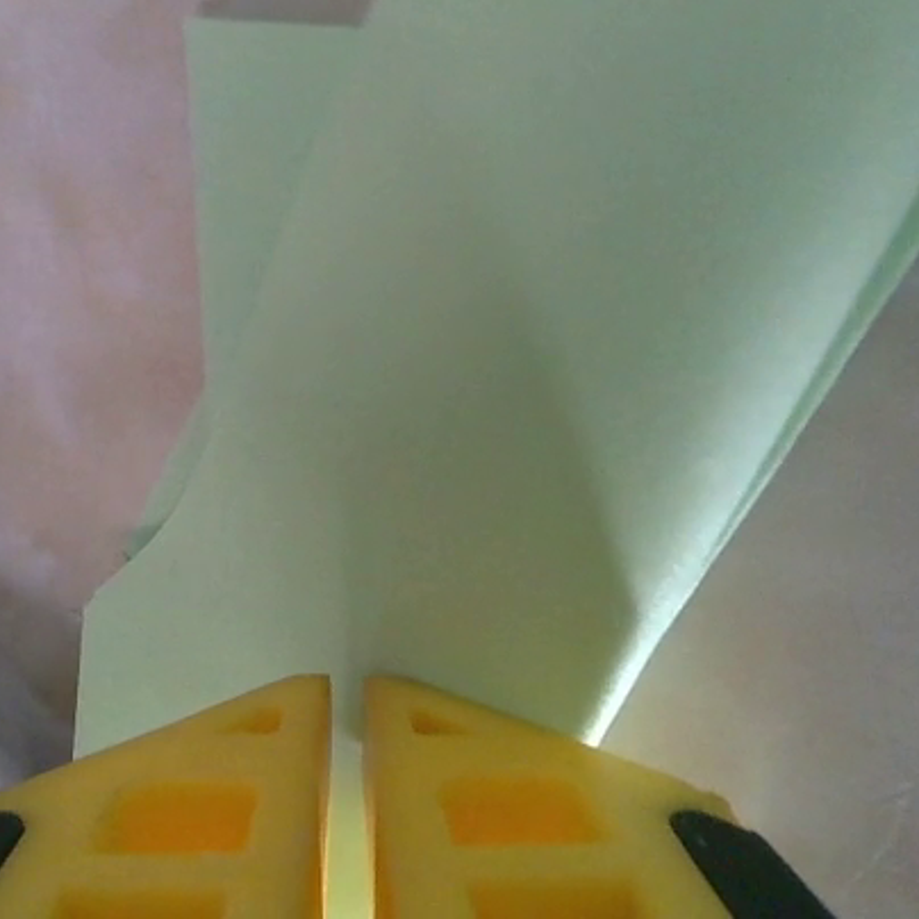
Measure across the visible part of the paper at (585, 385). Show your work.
True span ≈ 4.6 cm
Edges: (277, 243), (769, 470)
Span in pixels = √((769 − 277)² + (470 − 243)²) = 542 px
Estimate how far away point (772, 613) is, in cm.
7.0
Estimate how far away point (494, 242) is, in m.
0.07
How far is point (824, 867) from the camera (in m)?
0.08
